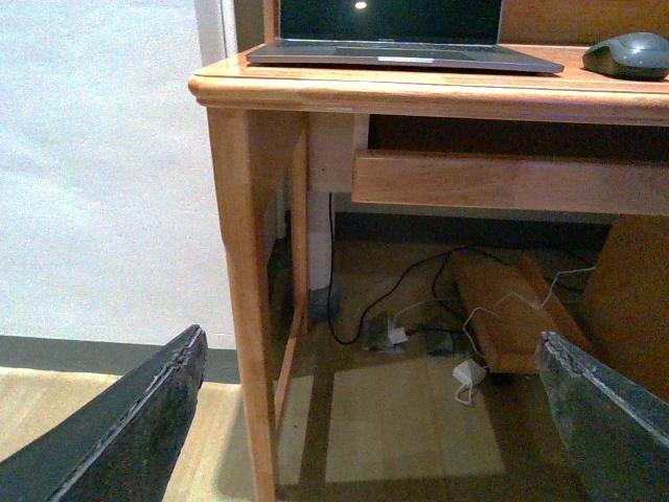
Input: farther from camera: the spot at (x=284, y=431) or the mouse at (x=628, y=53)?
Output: the spot at (x=284, y=431)
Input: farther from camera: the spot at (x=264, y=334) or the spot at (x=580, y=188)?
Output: the spot at (x=264, y=334)
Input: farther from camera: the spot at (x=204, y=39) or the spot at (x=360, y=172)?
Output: the spot at (x=204, y=39)
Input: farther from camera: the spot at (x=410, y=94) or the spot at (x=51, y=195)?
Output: the spot at (x=51, y=195)
